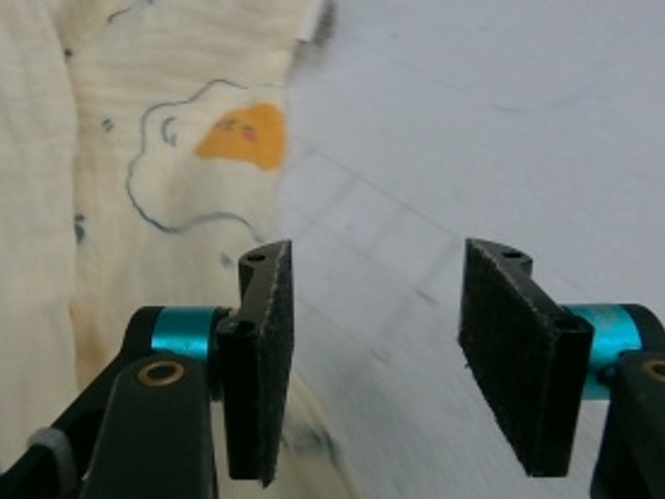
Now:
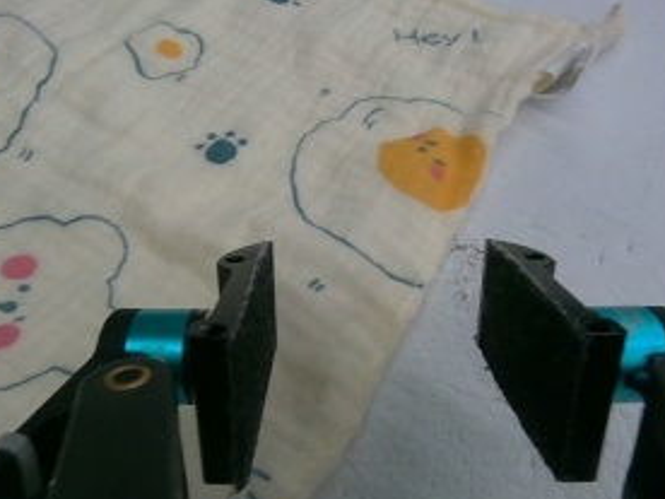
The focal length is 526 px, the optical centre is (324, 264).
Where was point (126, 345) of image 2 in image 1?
on the gripper
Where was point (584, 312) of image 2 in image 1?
on the gripper
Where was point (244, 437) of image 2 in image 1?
on the gripper
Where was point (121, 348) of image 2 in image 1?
on the gripper
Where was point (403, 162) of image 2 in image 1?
hidden
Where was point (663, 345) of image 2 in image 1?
on the gripper
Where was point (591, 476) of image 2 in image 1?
on the gripper
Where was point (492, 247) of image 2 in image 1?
on the gripper
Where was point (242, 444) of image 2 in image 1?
on the gripper
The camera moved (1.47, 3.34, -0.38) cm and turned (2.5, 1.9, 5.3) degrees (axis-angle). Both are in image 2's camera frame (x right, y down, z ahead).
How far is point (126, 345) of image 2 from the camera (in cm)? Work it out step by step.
Same point in image 1: it moves with the camera, so can't triangulate
Depth by eye ≈ 7.5 cm
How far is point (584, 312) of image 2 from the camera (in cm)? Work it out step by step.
Same point in image 1: it moves with the camera, so can't triangulate
Depth by eye ≈ 7.6 cm
